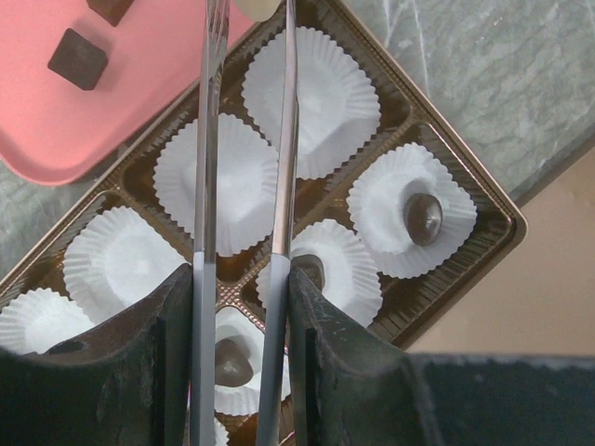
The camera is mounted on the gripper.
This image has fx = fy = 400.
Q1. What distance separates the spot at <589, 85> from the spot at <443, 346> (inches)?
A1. approximately 8.5 in

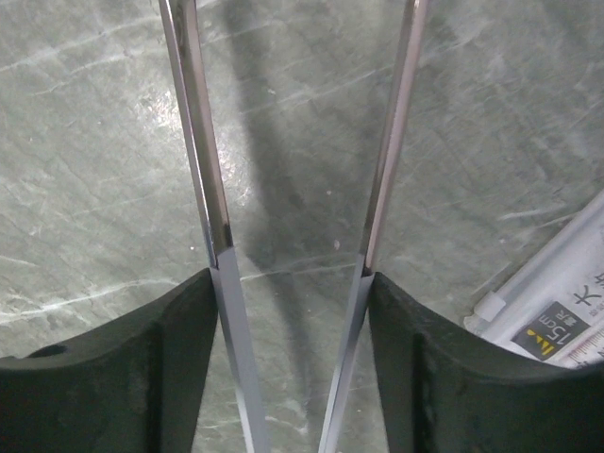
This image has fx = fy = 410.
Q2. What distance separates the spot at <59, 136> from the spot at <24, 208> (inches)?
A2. approximately 1.5 in

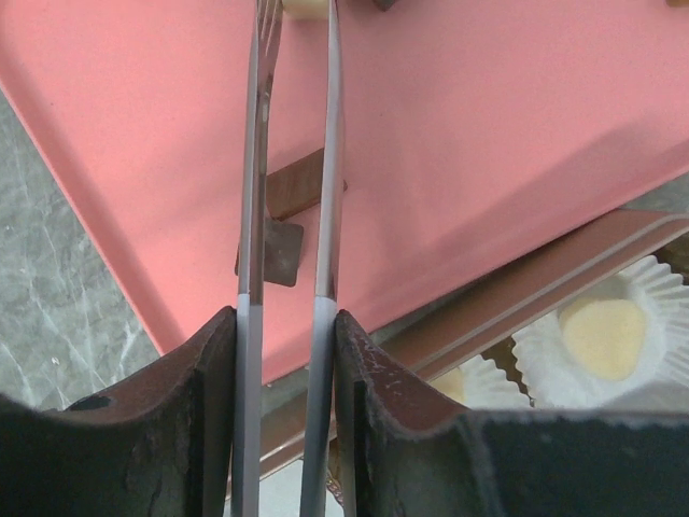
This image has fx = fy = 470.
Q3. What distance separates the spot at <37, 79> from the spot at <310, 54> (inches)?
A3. approximately 5.1 in

